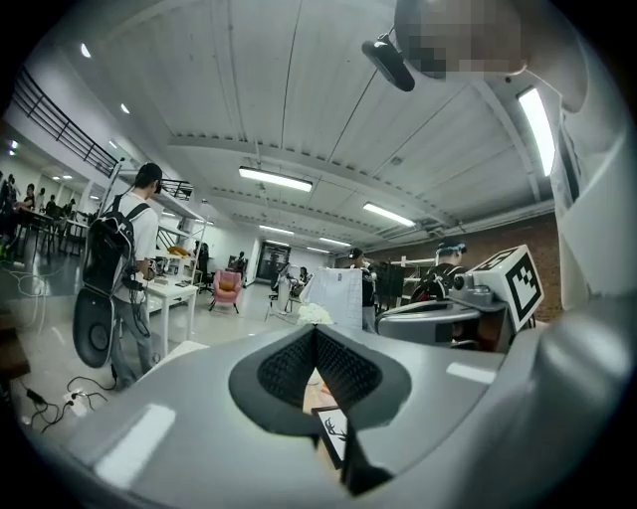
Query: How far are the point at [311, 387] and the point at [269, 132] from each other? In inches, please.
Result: Approx. 98.5 inches
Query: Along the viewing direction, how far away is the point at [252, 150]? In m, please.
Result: Approx. 1.820 meters
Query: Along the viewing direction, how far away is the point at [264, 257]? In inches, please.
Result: Approx. 193.3 inches
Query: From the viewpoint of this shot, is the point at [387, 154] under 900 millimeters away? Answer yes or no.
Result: No
